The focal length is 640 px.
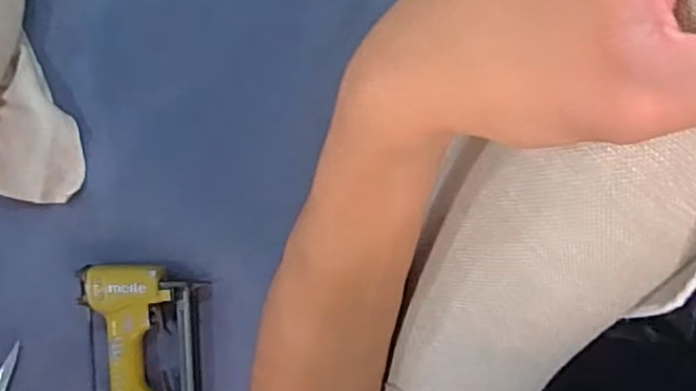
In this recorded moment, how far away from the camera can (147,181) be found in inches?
28.26

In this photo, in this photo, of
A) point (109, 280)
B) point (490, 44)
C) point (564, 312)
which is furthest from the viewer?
point (109, 280)

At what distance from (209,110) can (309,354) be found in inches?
19.03

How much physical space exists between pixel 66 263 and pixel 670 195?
69.9 centimetres

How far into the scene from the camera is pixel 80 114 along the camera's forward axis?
0.73 metres

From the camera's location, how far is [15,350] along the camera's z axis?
761 millimetres

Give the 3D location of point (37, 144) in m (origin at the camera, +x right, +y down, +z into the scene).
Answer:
(-0.351, -0.057, 0.729)

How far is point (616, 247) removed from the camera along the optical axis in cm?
19.9

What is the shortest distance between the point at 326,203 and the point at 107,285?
1.767 feet

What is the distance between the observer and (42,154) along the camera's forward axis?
729 millimetres

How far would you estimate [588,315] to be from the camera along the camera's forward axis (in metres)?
0.22

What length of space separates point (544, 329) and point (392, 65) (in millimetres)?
115

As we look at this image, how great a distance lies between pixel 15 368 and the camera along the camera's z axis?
758 mm

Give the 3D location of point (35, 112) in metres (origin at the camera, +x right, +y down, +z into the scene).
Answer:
(-0.350, -0.091, 0.724)

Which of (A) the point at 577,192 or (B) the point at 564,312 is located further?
(B) the point at 564,312

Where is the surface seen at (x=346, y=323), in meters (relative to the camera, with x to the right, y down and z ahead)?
(-0.001, 0.056, 0.274)

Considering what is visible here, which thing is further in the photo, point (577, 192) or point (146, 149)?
point (146, 149)

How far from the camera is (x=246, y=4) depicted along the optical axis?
2.361 ft

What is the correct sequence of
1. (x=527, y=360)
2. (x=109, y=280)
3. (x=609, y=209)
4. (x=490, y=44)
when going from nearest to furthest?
(x=490, y=44)
(x=609, y=209)
(x=527, y=360)
(x=109, y=280)

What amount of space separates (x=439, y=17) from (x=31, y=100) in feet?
2.19

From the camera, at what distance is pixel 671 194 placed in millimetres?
184

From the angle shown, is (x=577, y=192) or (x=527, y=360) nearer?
(x=577, y=192)

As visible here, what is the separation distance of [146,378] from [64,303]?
13.4cm
